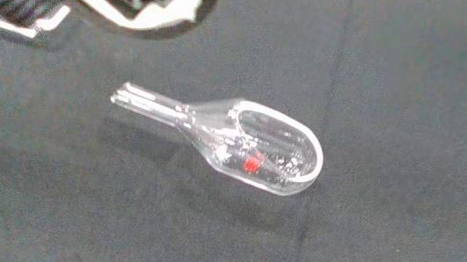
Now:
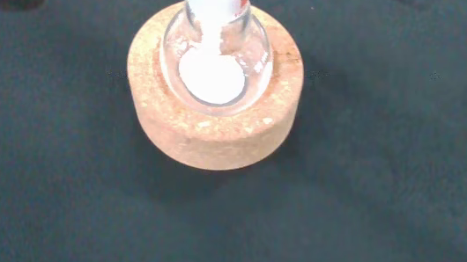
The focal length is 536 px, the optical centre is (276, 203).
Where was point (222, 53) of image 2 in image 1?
out of view
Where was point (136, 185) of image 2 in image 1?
out of view
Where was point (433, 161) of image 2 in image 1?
[59, 204]
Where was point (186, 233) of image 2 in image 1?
out of view
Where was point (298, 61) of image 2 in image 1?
out of view
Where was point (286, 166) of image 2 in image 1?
out of view
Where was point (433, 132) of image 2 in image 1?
[61, 173]
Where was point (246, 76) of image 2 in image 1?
out of view
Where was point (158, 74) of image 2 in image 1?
out of view
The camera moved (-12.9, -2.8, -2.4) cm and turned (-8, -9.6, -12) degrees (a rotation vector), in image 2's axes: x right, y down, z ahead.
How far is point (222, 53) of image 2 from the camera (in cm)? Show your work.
In image 1: out of view, so can't triangulate
Depth: about 22.9 cm
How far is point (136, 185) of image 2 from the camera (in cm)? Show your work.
In image 1: out of view, so can't triangulate
Depth: about 24.7 cm
